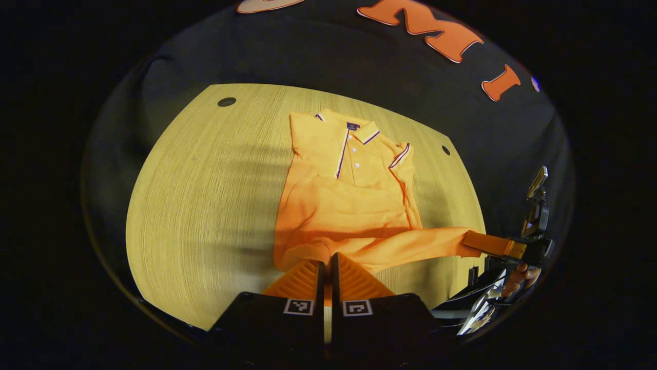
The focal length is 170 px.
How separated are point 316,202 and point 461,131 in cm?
70.9

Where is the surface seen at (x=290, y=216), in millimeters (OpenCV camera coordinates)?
(-62, 51, 260)

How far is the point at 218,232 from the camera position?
21.4 cm

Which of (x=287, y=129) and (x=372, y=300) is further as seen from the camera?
(x=287, y=129)

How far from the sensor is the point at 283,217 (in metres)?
0.256

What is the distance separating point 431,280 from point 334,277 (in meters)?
0.327

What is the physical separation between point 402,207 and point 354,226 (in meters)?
0.130

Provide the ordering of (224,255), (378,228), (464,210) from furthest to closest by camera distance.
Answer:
(464,210)
(378,228)
(224,255)

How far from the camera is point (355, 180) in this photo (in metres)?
0.335

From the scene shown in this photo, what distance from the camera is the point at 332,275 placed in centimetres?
11.1

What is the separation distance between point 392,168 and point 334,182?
166mm

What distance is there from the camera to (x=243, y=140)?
0.311m

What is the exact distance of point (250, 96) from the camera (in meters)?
0.394

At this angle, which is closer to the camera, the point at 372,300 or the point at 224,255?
the point at 372,300

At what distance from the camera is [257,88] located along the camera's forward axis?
1.384ft

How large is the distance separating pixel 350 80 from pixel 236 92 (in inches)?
15.38

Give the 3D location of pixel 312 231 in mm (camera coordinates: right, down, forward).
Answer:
(-26, 78, 256)

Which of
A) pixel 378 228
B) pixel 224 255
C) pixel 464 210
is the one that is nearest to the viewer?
pixel 224 255

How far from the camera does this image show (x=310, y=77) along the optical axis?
0.433m

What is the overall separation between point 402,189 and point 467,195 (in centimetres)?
40.4

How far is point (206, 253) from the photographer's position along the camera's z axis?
7.51 inches

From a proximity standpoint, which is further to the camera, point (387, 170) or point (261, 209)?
point (387, 170)

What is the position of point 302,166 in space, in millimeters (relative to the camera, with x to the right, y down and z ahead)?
(-51, -49, 312)
